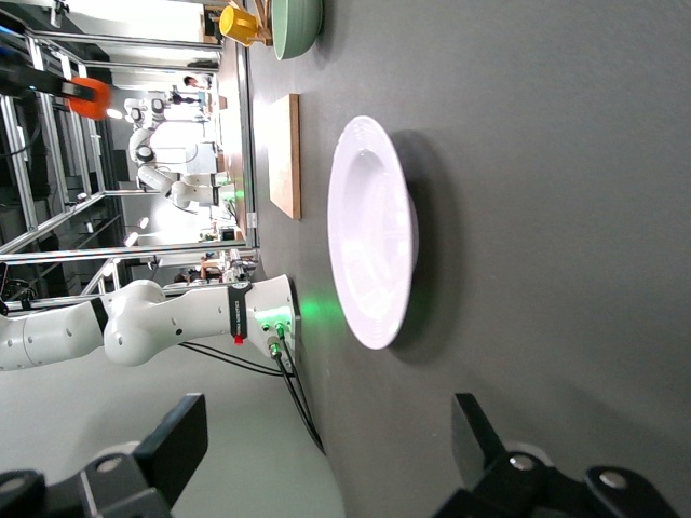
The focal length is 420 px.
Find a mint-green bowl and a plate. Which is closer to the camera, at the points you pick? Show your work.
Mint-green bowl: pixel (296, 18), depth ~ 55.4 cm
Plate: pixel (373, 223), depth ~ 43.1 cm
Comparison: 43.1 < 55.4
Closer to the camera: plate
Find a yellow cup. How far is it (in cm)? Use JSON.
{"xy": [239, 24], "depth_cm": 98.3}
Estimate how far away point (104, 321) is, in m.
0.889
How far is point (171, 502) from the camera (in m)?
0.122
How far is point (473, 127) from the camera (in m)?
0.277
